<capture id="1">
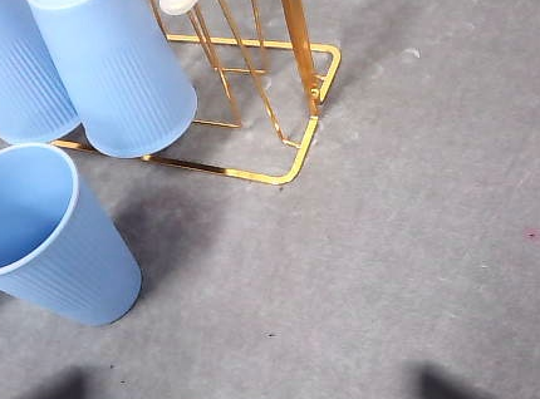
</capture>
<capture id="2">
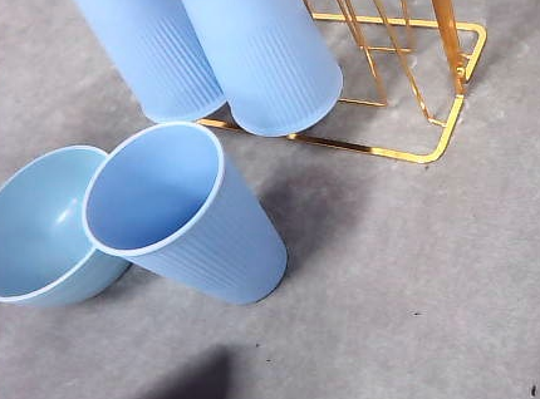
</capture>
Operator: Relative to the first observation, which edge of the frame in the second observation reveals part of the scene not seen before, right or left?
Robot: left
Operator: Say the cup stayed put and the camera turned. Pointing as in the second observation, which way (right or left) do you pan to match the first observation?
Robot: right
